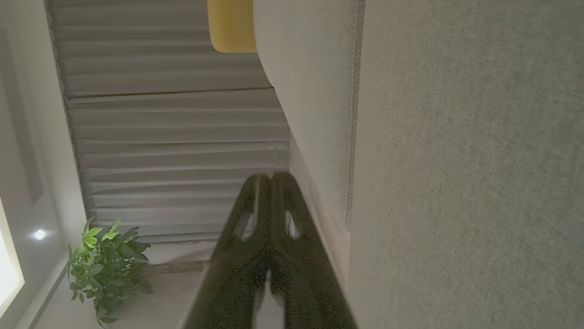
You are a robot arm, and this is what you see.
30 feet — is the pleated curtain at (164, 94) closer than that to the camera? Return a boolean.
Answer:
true
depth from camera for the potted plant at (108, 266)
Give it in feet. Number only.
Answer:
11.1
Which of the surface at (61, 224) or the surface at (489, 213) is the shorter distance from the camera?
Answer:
surface at (489, 213)
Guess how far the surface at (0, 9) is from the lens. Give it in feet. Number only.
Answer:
10.2
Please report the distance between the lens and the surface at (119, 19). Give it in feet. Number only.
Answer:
11.6
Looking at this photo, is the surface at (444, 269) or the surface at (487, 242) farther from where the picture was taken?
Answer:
surface at (444, 269)
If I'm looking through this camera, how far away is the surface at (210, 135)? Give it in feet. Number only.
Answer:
13.1
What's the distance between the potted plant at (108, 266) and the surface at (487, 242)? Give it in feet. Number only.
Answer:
12.0
